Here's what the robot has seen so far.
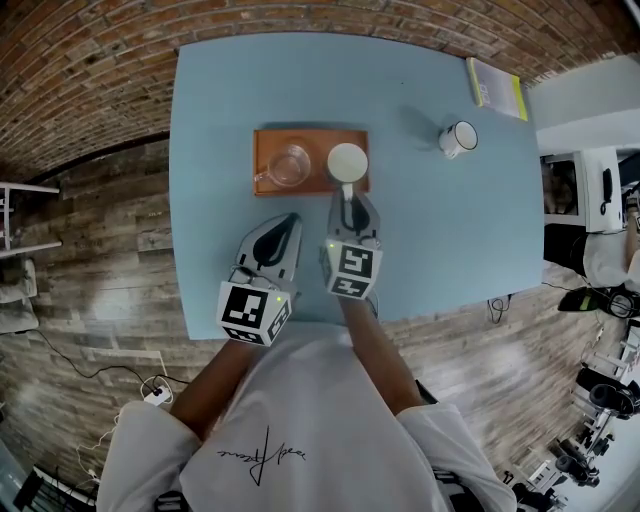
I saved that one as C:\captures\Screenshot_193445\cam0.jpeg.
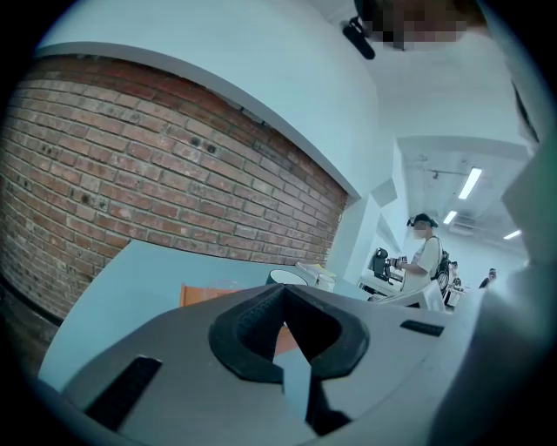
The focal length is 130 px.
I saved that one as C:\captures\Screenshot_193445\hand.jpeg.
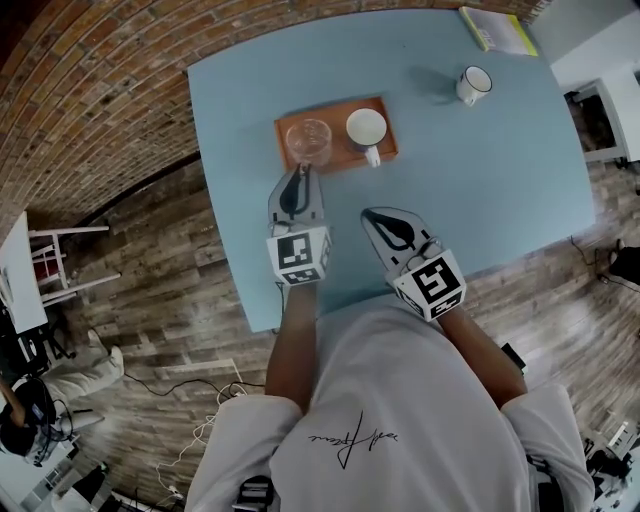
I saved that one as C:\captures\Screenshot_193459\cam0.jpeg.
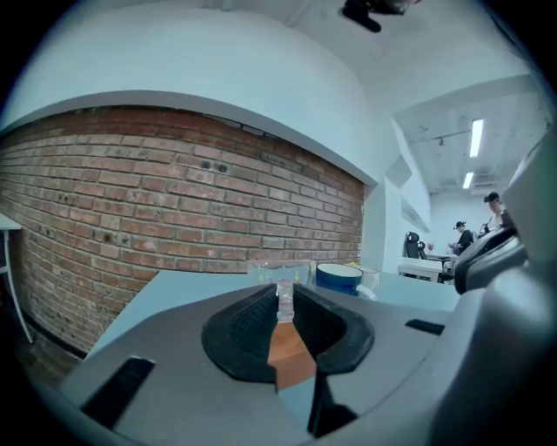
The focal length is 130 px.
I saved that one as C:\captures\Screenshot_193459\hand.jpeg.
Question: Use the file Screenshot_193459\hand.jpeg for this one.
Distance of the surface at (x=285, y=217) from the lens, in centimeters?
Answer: 64.7

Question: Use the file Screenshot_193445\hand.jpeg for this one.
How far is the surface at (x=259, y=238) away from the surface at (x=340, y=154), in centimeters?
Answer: 68.5

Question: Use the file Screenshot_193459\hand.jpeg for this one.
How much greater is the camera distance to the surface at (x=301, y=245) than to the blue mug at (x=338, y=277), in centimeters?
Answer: 52.8

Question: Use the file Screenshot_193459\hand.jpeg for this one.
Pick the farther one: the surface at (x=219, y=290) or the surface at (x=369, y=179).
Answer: surface at (x=369, y=179)

